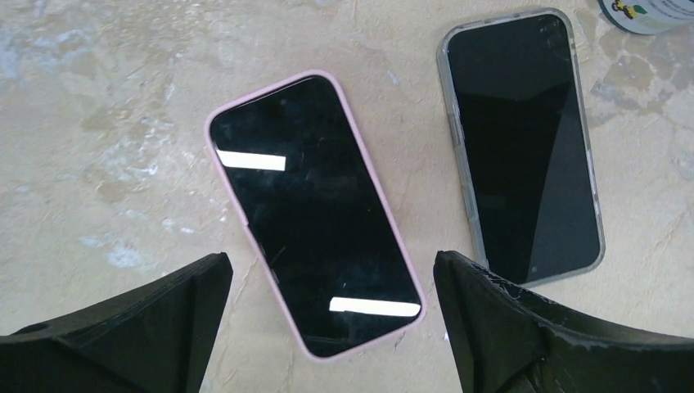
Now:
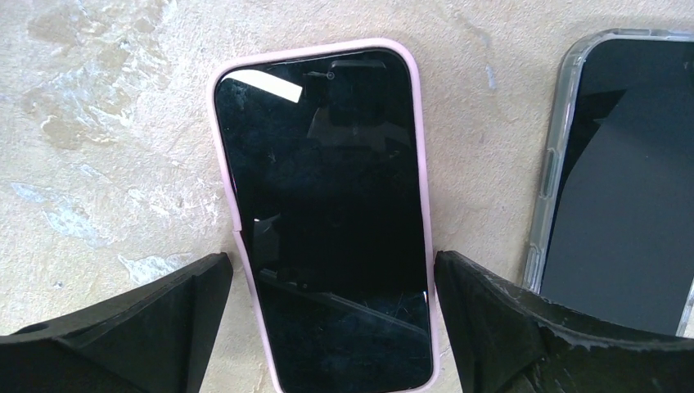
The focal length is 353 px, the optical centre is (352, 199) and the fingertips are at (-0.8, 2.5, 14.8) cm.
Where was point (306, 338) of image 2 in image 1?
[315, 299]
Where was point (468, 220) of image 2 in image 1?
[412, 180]
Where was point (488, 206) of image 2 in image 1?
[423, 166]
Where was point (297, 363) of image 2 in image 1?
[313, 323]
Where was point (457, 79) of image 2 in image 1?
[370, 84]
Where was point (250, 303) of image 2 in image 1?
[269, 289]
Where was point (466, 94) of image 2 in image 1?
[380, 92]
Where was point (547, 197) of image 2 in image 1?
[459, 146]
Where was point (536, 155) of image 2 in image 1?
[443, 120]
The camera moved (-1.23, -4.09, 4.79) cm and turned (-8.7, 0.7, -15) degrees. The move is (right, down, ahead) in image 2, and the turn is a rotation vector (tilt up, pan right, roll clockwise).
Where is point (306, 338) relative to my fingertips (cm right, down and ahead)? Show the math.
Same point in image 1: (315, 299)
Lens distortion: small
Corrected for the turn = (315, 299) rotated by (8.7, -0.7, 15) degrees = (295, 231)
Shift in y = 231 - 338 = -107 px
Pixels from centre = 231 - 199 = 32 px
Depth = (focal length * move down - pixels from centre * move ahead) / shift = (353 * (-4.09) - 32 * 4.79) / (-107) = (-1443.77 - 153.28) / (-107) = -1597.05 / (-107) = 14.9 cm
Right of the camera = (x - centre x) * depth / focal length = (306 - 352) * 14.9 / 353 = -1.9 cm
Down from the camera = (y - centre y) * depth / focal length = (338 - 199) * 14.9 / 353 = 5.9 cm
Offset = (right, down, depth) - fingertips = (-1.9, 5.9, 14.9) - (-0.8, 2.5, 14.8) = (-1.1, 3.4, 0.1) cm
If I closed now, would that point be between the fingertips? no
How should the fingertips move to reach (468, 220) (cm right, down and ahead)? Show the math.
Same point in image 1: (412, 180)
Lens distortion: small
Corrected for the turn = (412, 180) rotated by (8.7, -0.7, 15) degrees = (419, 142)
Shift in y = 142 - 220 = -78 px
Pixels from centre = 142 - 199 = -57 px
Depth = (focal length * move down - pixels from centre * move ahead) / shift = (353 * (-4.09) - (-57) * 4.79) / (-78) = (-1443.77 - (-273.03)) / (-78) = -1170.74 / (-78) = 15.0 cm
Right of the camera = (x - centre x) * depth / focal length = (468 - 352) * 15.0 / 353 = 4.9 cm
Down from the camera = (y - centre y) * depth / focal length = (220 - 199) * 15.0 / 353 = 0.9 cm
Offset = (right, down, depth) - fingertips = (4.9, 0.9, 15.0) - (-0.8, 2.5, 14.8) = (5.7, -1.6, 0.2) cm
If I closed now, would that point be between the fingertips? no
